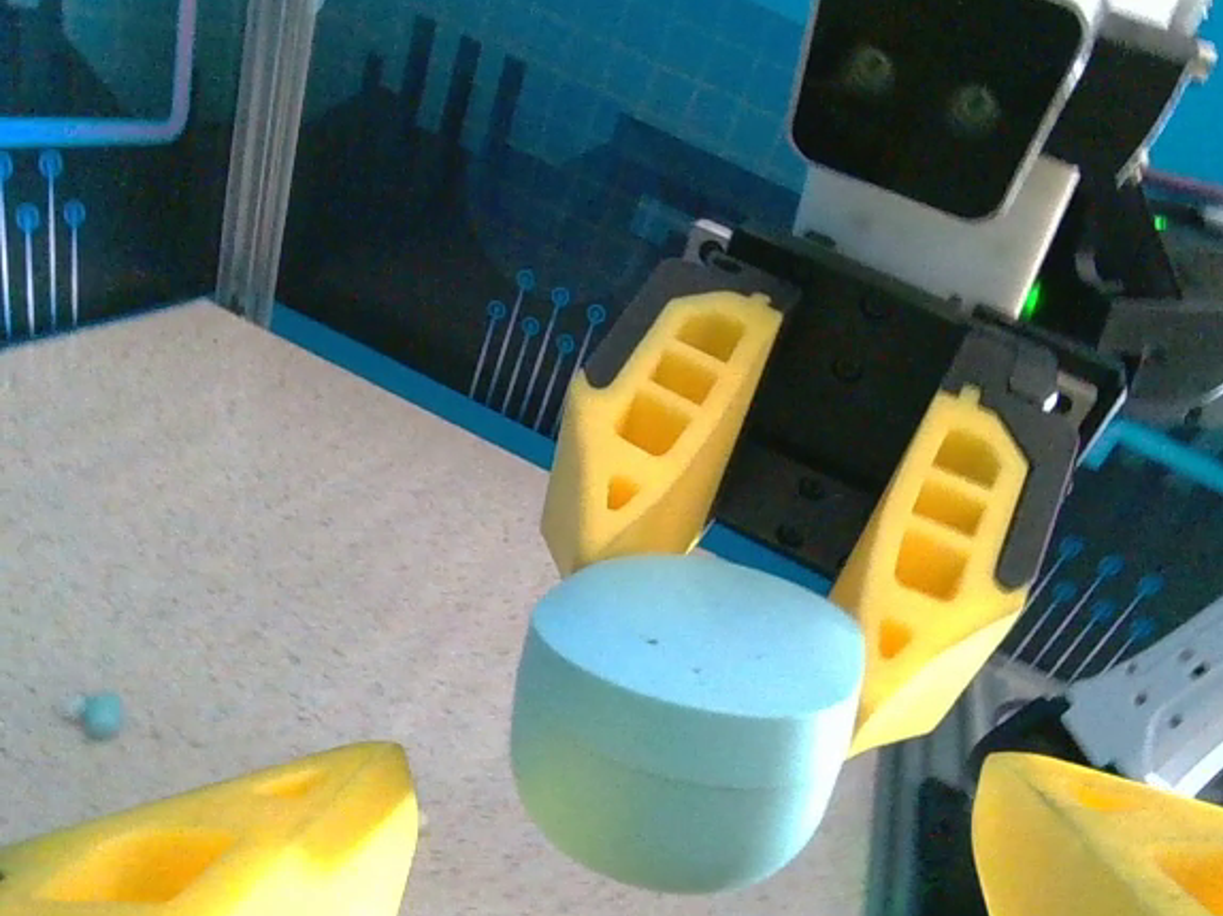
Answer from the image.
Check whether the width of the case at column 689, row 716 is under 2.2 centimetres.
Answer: No.
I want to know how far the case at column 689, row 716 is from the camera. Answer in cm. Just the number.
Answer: 7.9
